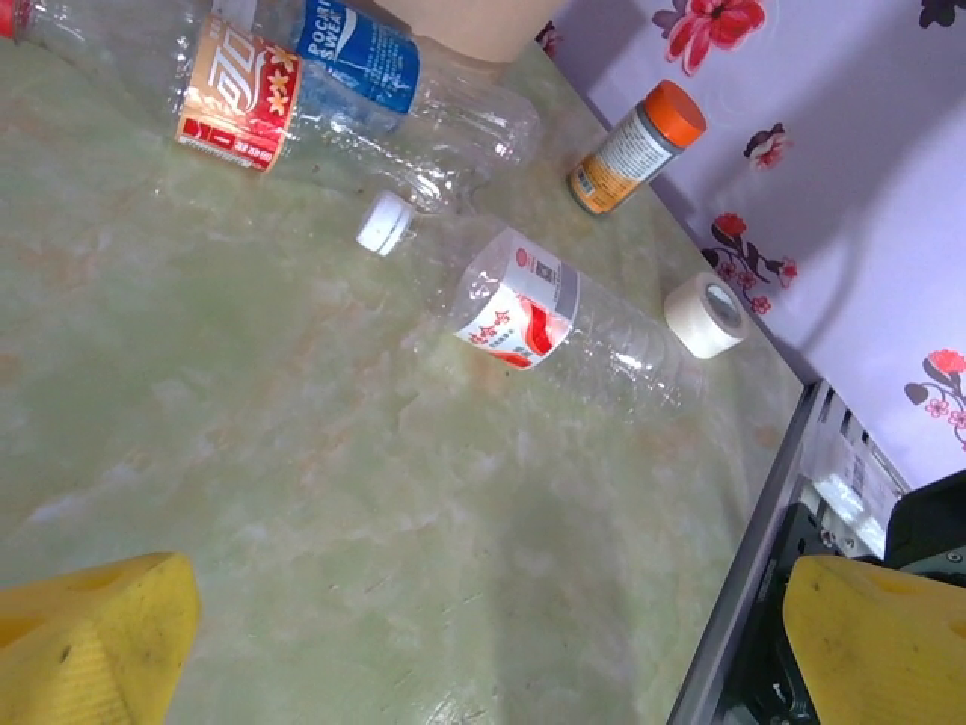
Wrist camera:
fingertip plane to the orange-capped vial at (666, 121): 40.7 cm.
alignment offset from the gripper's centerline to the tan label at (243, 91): Left by 11.4 cm, up by 4.9 cm.
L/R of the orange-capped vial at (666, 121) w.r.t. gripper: Right.
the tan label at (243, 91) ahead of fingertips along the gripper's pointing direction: 22.2 cm.
